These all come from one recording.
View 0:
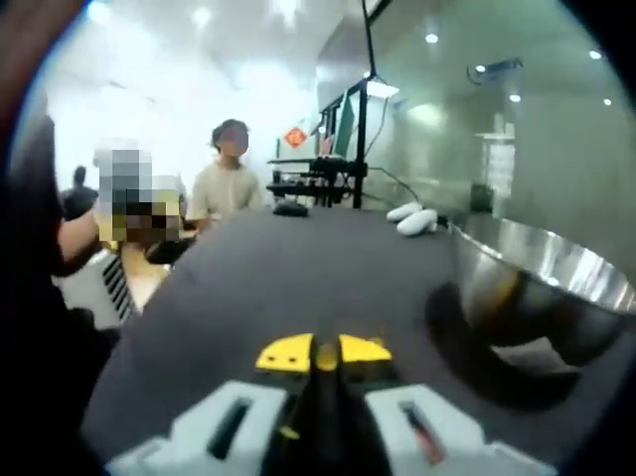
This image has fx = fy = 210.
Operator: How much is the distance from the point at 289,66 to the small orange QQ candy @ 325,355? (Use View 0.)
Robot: Just about 4061 mm.
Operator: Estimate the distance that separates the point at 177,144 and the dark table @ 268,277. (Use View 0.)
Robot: Straight line: 3857 mm.
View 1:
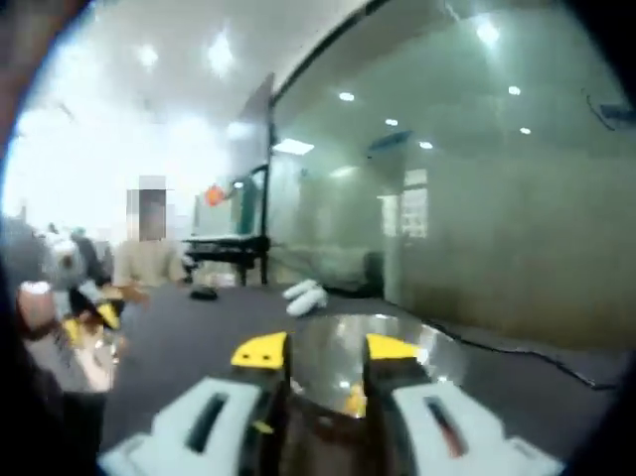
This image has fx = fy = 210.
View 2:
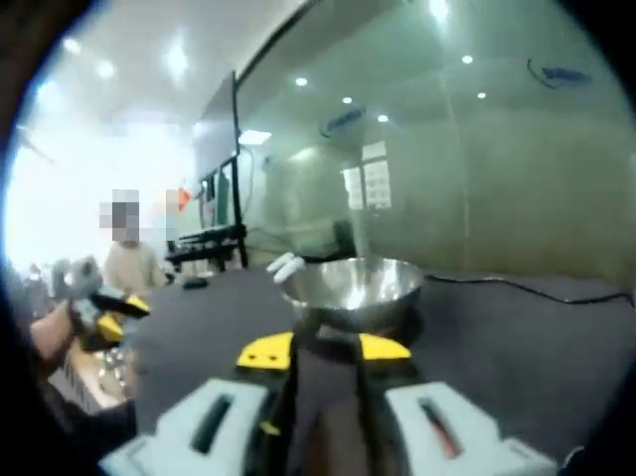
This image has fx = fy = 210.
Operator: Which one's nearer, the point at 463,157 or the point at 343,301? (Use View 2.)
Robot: The point at 343,301 is nearer.
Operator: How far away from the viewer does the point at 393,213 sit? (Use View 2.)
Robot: Close to 635 mm.
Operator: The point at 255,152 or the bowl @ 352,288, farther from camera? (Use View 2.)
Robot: I'd go with the point at 255,152.
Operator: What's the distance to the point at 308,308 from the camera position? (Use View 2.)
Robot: Roughly 218 mm.
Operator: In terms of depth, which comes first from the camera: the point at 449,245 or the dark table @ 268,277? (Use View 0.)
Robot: Looks like the dark table @ 268,277.
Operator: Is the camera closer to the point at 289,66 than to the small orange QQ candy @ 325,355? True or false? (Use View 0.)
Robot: False
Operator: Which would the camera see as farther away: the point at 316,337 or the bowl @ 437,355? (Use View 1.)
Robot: It would be the point at 316,337.
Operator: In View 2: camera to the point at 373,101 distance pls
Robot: The depth is 580 mm.
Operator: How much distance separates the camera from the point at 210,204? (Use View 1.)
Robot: Roughly 3236 mm.
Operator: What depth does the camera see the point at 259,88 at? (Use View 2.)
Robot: Approximately 1129 mm.
